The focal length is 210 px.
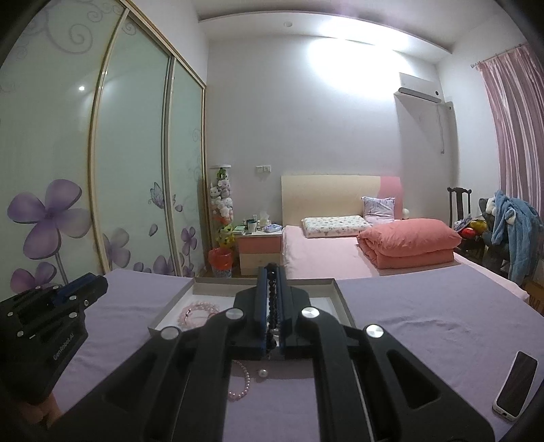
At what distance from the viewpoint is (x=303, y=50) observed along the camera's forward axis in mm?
1947

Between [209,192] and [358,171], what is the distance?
1.71 meters

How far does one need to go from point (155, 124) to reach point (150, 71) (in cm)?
44.1

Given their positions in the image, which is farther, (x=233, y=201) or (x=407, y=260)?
(x=233, y=201)

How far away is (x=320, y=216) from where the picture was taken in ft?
7.32

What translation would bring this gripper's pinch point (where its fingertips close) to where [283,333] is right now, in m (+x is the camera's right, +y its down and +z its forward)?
(0.003, 0.005, -0.058)

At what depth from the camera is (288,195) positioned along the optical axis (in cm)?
222.8

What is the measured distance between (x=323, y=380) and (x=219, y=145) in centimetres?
244.7

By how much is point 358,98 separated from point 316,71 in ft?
1.97

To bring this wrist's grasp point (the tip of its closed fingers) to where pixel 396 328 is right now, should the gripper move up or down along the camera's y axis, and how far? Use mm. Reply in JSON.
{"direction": "down", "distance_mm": 144}

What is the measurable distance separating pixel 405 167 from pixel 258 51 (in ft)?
7.71

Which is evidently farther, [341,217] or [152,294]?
[341,217]

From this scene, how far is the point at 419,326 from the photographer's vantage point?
26.1cm

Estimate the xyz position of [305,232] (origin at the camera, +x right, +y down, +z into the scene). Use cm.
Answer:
(32.0, 9.2, 193.3)

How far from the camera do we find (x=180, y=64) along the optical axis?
1.41m

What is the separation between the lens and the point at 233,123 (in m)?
2.18

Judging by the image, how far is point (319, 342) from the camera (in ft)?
0.20

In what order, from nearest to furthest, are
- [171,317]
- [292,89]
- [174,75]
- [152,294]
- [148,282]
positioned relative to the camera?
[171,317] < [152,294] < [148,282] < [174,75] < [292,89]

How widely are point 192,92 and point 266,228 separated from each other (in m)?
1.66

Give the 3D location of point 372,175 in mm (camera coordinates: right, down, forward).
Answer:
(1177, -540, 2188)

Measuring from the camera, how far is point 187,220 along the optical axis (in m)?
1.83

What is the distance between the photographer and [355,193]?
2170mm

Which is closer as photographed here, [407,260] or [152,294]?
[152,294]

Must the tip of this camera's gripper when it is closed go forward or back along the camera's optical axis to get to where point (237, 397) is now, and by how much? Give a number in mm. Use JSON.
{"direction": "forward", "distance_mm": 53}

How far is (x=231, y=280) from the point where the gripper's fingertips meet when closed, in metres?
0.34

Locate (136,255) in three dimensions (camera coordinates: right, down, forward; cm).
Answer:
(-84.9, 20.8, 111.2)

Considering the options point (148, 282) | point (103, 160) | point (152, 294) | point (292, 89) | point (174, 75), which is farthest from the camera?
point (292, 89)
